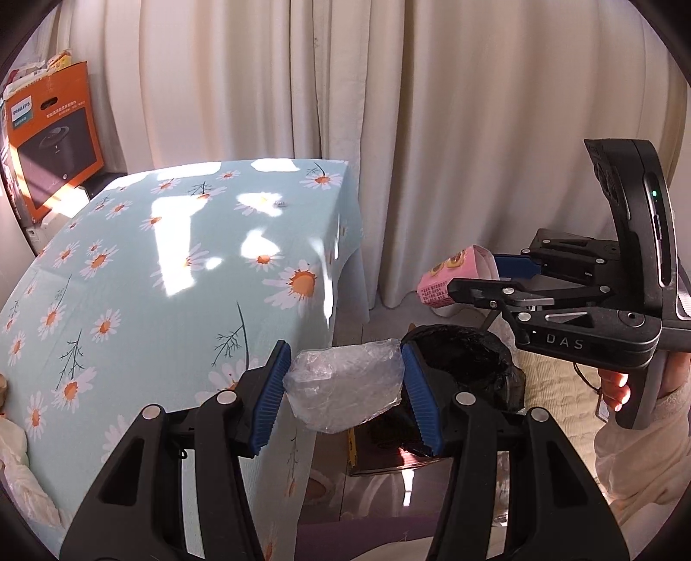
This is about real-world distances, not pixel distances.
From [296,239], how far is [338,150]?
0.516 meters

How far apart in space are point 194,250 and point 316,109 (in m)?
0.576

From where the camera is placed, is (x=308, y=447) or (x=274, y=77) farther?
(x=274, y=77)

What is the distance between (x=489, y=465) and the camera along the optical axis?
0.046 meters

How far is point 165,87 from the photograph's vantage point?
53.9 centimetres

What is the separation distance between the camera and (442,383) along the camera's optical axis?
0.280 ft

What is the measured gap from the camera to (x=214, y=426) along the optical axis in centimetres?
6.1

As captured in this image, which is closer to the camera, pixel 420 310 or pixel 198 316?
pixel 198 316

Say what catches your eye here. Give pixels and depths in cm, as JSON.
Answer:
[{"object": "black plastic bag", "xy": [467, 358], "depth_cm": 52.1}, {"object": "light blue daisy-print tablecloth", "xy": [164, 276], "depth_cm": 22.0}]

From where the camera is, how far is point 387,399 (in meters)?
0.110

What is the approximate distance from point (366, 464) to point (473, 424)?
521 mm

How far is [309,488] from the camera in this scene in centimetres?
56.8

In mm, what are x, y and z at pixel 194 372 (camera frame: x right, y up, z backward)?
(-104, -64, -156)

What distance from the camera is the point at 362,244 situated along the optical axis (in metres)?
0.906

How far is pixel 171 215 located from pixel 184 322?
0.654 ft

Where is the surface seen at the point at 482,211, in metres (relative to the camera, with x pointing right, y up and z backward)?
(0.442, 0.222, -0.752)

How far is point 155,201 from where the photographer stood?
0.335 metres

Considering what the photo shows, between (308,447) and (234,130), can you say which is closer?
(308,447)
